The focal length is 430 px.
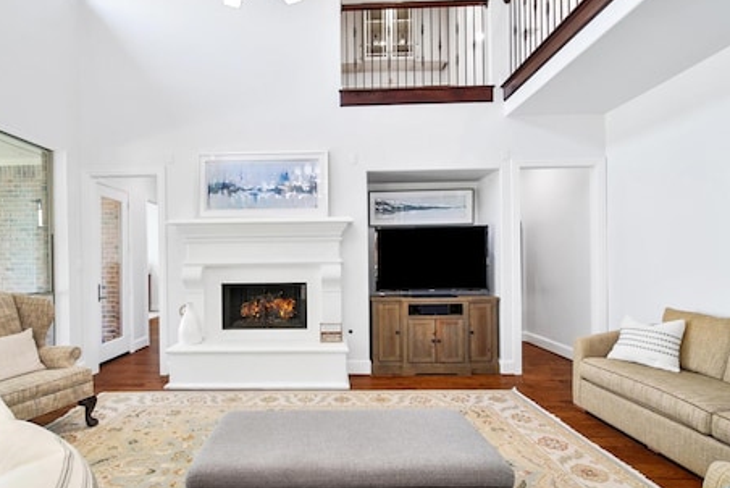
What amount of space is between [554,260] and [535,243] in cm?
53

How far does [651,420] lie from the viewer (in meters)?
2.78

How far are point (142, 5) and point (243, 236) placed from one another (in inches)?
108

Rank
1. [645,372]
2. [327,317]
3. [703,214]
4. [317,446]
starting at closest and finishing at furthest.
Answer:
[317,446], [645,372], [703,214], [327,317]

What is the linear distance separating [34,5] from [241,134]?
7.05 feet

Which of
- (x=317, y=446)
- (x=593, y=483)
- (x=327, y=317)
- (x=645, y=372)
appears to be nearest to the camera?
(x=317, y=446)

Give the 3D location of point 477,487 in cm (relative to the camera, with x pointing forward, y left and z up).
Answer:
(171, -44, -97)

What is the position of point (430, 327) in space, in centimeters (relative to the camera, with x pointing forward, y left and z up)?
(462, -66, -90)

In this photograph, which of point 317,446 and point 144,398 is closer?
point 317,446

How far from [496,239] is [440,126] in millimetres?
1346

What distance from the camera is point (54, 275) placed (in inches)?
160

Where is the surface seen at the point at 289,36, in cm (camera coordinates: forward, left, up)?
(471, 83, 220)

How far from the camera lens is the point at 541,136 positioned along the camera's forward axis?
4843 millimetres

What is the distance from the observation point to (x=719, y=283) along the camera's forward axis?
3.46 m

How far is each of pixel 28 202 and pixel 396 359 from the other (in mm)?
3984

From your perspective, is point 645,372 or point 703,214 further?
point 703,214

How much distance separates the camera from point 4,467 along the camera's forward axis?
820 mm

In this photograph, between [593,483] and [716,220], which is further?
[716,220]

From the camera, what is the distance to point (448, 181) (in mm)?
5414

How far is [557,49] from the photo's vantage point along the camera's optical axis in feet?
12.2

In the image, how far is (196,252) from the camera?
14.2 ft

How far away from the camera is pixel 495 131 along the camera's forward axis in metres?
4.82

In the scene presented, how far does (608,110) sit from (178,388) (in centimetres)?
509
